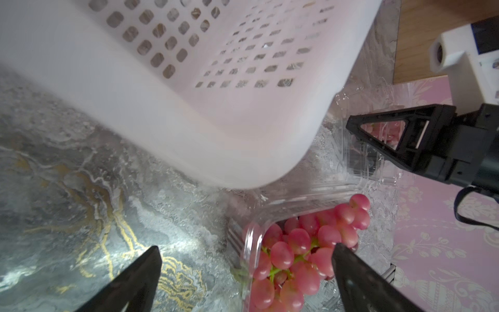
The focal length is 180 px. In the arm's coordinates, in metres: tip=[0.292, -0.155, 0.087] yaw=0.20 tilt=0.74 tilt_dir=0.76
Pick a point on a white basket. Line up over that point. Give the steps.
White basket: pixel (248, 91)
Where the gripper would land: (195, 207)
Gap right in the picture ≈ 0.002 m
Gap up in the picture ≈ 0.079 m
Picture right, in the arm's axes = (cos(yaw), sin(yaw)) = (cos(0.20), sin(0.20)) = (0.980, 0.199)
Picture up, in the arm's axes = (-sin(yaw), cos(yaw)) = (-0.199, 0.980)
Move = gap right · picture right + gap up · picture up = 0.002 · (0.980, 0.199) + 0.079 · (-0.199, 0.980) = (-0.014, 0.078) m
New position = tip + move = (0.292, -0.155) + (-0.014, 0.078) = (0.278, -0.077) m
Length of the move = √((-0.014)² + 0.078²) = 0.079 m
Lined up already (within 0.02 m)? 0.079 ≥ 0.02, so no
